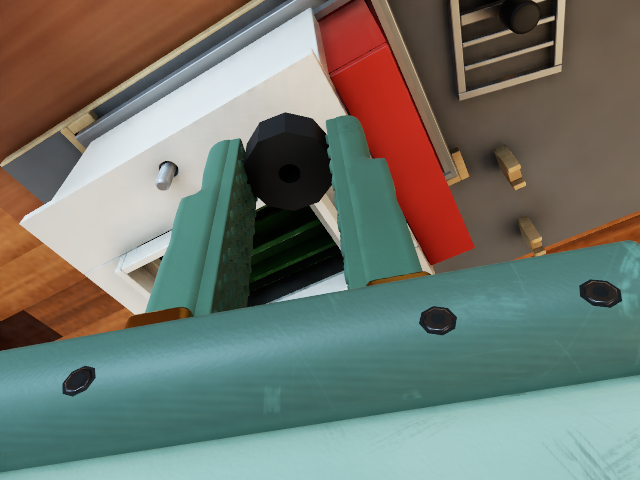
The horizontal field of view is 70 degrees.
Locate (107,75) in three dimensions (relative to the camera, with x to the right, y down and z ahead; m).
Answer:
(-0.130, -0.100, 0.280)

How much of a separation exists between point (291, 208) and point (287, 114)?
0.096 ft

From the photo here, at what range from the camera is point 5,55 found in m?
0.269

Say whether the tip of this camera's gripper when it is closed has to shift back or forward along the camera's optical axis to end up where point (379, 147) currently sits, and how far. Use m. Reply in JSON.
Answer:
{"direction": "forward", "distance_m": 0.053}

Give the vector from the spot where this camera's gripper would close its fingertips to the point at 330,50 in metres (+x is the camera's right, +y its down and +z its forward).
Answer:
(0.014, -0.056, 0.052)

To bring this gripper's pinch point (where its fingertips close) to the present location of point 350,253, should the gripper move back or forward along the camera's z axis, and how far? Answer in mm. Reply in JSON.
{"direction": "back", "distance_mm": 57}

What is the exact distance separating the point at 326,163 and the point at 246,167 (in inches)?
0.95

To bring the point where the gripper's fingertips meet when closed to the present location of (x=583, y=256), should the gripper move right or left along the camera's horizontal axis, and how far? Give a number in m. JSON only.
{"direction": "right", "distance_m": 0.046}

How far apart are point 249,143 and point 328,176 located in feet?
0.088

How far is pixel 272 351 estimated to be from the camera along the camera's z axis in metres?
0.062

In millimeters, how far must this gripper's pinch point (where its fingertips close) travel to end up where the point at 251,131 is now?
44

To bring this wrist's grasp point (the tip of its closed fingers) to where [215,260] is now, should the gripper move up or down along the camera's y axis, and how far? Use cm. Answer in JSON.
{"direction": "down", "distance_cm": 3.2}

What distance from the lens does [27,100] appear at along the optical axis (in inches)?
11.30

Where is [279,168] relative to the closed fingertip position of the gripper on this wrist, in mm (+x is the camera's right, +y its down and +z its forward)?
(-2, 6, -11)

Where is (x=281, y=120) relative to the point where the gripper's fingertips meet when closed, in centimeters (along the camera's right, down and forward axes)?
(-0.2, -0.8, -1.2)

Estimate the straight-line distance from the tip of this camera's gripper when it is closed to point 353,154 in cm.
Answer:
3.4

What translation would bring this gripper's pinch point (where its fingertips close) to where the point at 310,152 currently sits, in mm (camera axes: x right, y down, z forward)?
(7, 2, -14)

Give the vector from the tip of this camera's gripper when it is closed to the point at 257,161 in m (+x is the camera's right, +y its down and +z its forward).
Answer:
(-0.009, 0.004, -0.013)

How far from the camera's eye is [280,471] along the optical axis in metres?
0.049

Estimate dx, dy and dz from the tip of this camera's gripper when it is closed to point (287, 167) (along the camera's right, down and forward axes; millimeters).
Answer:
(-1, 4, -1)
